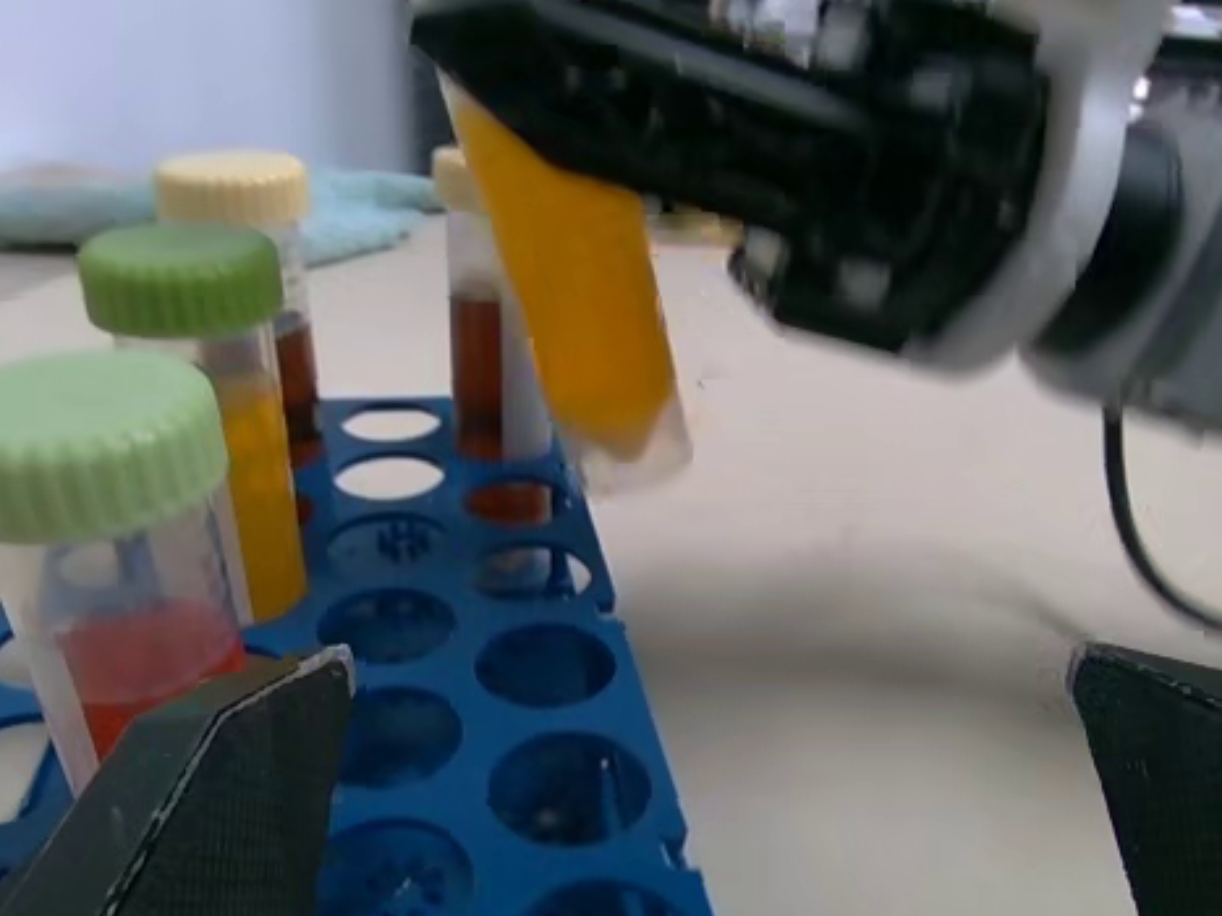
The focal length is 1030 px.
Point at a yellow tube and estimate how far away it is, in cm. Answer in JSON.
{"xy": [569, 229], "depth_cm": 17.8}
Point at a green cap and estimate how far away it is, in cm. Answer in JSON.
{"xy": [69, 446], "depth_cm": 13.1}
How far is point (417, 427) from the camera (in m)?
0.332
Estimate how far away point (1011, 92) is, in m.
0.170
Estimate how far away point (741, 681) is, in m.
0.272
